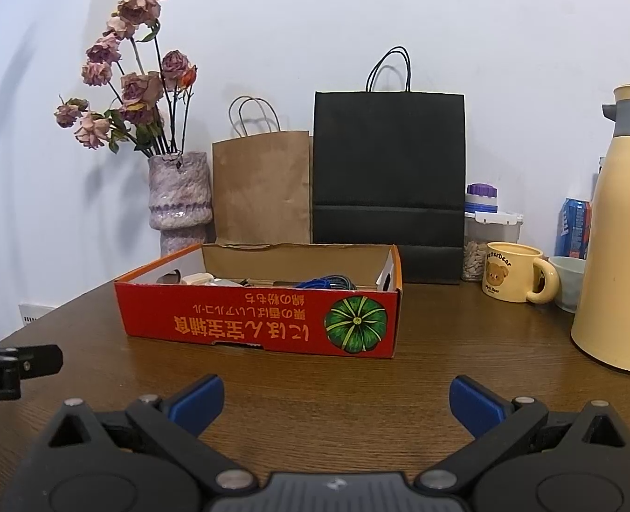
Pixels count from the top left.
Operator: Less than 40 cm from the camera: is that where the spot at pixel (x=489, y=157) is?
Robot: nope
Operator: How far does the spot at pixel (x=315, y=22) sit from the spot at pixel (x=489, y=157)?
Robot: 45.4 cm
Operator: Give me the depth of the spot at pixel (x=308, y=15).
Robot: 60.6 cm
